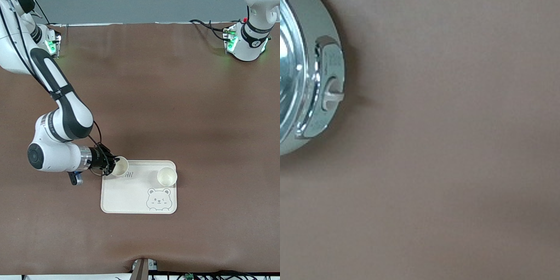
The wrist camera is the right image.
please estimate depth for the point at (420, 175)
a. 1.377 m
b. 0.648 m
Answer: b
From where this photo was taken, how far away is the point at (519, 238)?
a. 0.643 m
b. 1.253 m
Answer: a
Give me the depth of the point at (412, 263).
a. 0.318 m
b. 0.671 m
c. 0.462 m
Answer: b
